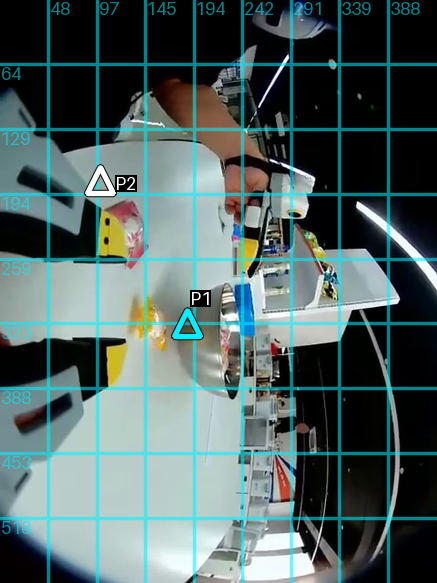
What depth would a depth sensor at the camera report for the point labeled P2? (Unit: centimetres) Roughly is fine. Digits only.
15
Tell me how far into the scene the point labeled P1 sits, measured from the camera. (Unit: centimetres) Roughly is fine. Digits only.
28
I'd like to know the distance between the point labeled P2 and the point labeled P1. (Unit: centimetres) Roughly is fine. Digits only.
23
